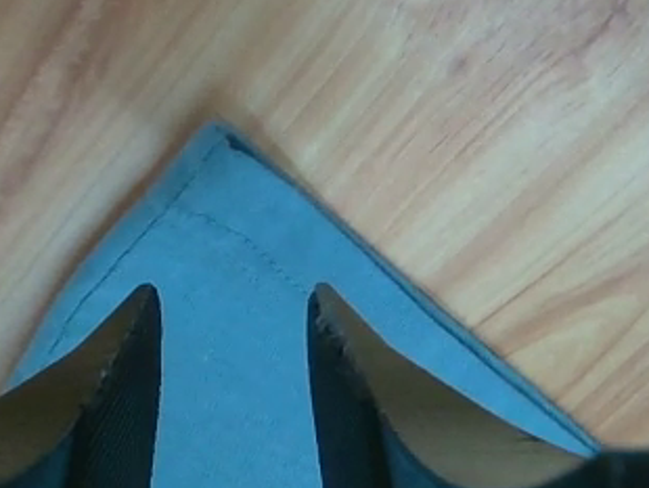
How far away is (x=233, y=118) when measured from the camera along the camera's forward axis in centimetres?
17.2

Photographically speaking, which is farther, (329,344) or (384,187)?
(384,187)

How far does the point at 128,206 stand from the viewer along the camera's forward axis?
0.591ft

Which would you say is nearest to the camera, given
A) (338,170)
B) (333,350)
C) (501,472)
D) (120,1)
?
(501,472)

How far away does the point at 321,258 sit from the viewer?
0.614ft

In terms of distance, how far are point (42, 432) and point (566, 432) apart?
0.16m

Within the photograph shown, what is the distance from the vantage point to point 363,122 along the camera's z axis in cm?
17.4

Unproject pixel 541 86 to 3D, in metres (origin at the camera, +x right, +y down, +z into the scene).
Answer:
(0.045, -0.033, 0.173)

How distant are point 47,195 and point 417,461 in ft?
0.42

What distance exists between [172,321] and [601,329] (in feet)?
0.34

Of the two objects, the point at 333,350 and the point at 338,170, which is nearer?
the point at 333,350

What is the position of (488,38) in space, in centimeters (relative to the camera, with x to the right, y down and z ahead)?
(3.3, -4.2, 16.7)

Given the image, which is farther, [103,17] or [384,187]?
[384,187]

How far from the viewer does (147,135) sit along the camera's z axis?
0.17 meters

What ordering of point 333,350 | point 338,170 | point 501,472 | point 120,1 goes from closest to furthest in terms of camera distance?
point 501,472 → point 333,350 → point 120,1 → point 338,170

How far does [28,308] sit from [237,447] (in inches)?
2.56

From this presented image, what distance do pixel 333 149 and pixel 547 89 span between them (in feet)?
0.15

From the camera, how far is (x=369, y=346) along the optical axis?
11.5cm

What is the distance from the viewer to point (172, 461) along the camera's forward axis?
21.4 centimetres

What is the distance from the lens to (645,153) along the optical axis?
0.597 ft

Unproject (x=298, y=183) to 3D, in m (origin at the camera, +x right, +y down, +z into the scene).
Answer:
(-0.006, -0.014, 0.180)

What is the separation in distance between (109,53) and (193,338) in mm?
72

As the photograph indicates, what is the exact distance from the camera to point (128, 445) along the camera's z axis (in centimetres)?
10.0
